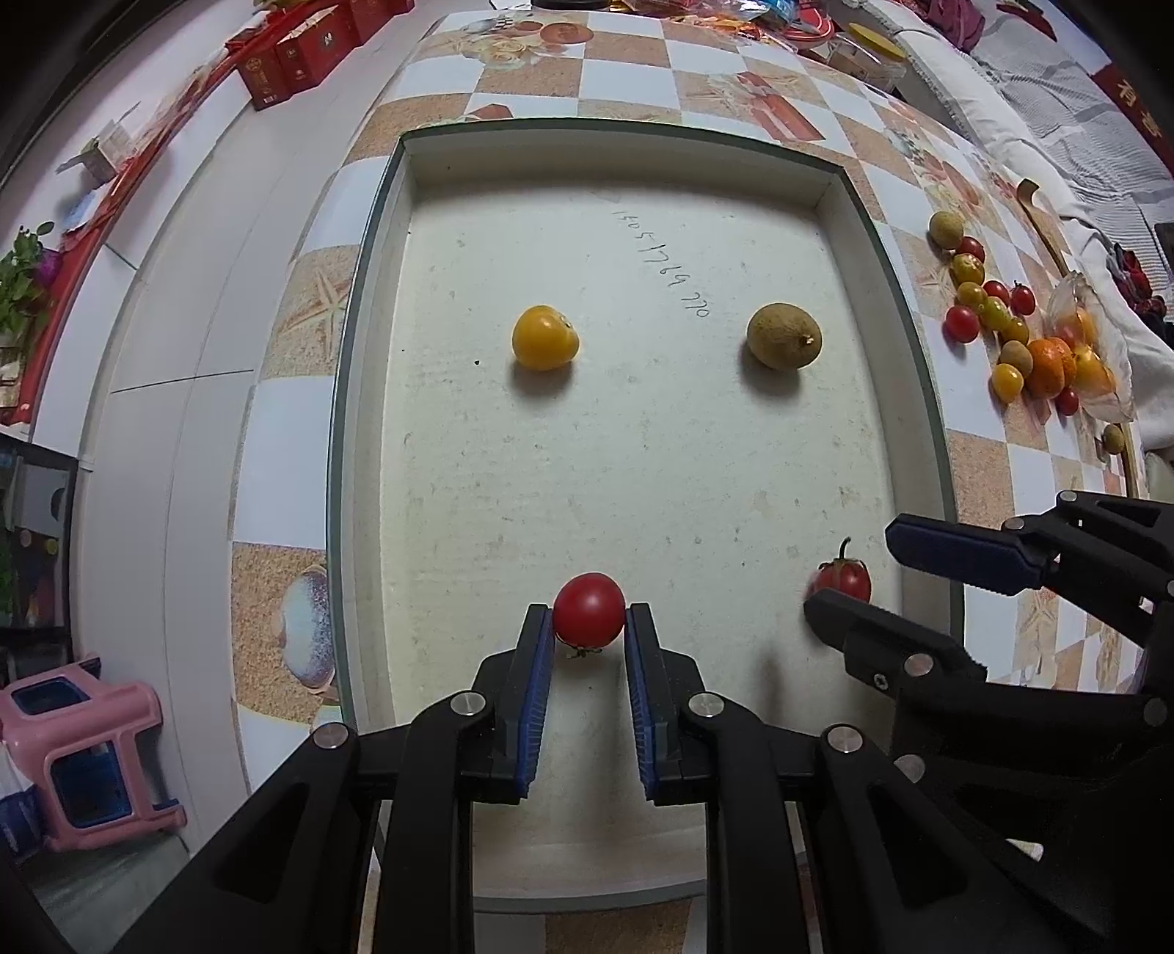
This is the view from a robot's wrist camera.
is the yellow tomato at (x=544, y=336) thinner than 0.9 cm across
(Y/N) N.
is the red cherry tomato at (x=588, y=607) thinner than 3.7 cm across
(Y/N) Y.
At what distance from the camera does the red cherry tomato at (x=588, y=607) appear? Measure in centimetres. 11.7
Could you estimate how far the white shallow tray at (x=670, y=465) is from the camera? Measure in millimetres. 156
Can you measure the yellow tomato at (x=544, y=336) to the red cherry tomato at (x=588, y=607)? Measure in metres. 0.085
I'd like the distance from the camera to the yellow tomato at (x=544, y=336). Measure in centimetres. 13.9
